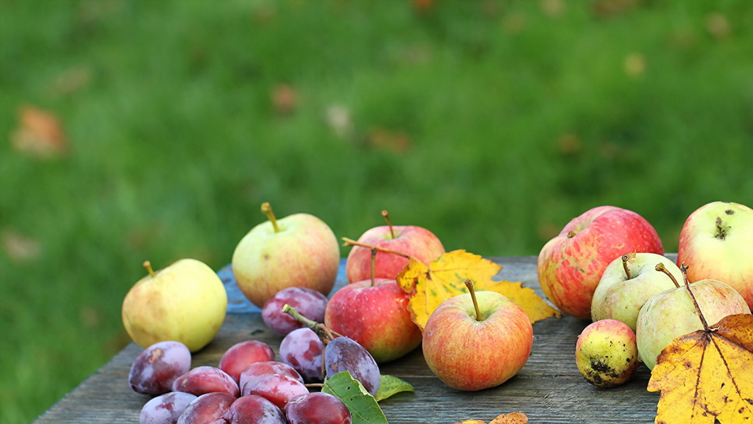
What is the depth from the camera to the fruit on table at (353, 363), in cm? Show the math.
Edge pixels: (323, 353), (380, 374)
Physical size across the line of sight: about 3.8 cm
Size in pixels = sqrt((380 - 323)^2 + (374 - 353)^2) = 61 px
Focal length: about 2470 px
Distance from the camera = focal length * physical size / size in pixels = 2470 * 3.8 / 61 = 153.9 cm
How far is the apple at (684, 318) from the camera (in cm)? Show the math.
Edge pixels: (638, 356), (743, 298)
Physical size across the line of sight: about 7.4 cm
Size in pixels = sqrt((743 - 638)^2 + (356 - 298)^2) = 120 px
Distance from the camera = focal length * physical size / size in pixels = 2470 * 7.4 / 120 = 152.3 cm
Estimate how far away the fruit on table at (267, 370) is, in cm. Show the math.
Edge pixels: (239, 382), (301, 375)
Physical size across the line of sight: about 4.0 cm
Size in pixels = sqrt((301 - 239)^2 + (382 - 375)^2) = 62 px
Distance from the camera = focal length * physical size / size in pixels = 2470 * 4.0 / 62 = 159.4 cm
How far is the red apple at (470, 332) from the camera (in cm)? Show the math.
Edge pixels: (422, 340), (532, 340)
Physical size across the line of sight: about 7.0 cm
Size in pixels = 532 - 422 = 110 px
Distance from the camera = focal length * physical size / size in pixels = 2470 * 7.0 / 110 = 157.2 cm
